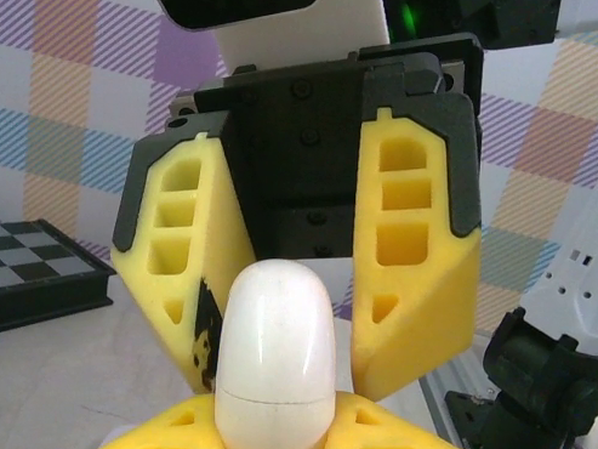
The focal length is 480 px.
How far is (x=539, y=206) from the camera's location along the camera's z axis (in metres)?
0.712

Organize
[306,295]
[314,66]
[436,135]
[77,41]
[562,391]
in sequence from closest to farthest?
[306,295] → [436,135] → [314,66] → [562,391] → [77,41]

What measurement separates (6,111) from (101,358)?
0.452m

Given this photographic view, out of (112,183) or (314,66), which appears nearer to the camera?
(314,66)

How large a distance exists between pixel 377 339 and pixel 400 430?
20 millimetres

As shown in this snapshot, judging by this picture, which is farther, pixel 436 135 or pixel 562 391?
pixel 562 391

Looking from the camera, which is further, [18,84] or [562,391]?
[18,84]

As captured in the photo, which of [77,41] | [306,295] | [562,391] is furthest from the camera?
[77,41]

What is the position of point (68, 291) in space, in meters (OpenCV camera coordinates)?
(-0.251, 0.073, 0.501)

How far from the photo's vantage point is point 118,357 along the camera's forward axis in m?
0.457

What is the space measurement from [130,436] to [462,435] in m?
0.481

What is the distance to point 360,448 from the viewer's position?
0.219 feet

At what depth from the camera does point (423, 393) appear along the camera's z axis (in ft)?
1.773

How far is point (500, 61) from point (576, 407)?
0.462 metres

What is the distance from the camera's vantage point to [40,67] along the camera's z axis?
0.670 meters

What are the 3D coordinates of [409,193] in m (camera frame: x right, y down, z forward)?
(0.024, -0.007, 0.107)

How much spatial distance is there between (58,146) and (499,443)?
2.241ft

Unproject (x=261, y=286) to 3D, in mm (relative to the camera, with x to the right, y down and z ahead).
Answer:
(-6, 10, 79)

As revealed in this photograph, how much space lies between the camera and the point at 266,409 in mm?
68

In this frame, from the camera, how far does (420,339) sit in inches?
3.75

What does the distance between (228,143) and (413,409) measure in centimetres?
45.3

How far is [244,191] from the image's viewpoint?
0.143 m

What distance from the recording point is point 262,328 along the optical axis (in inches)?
2.91
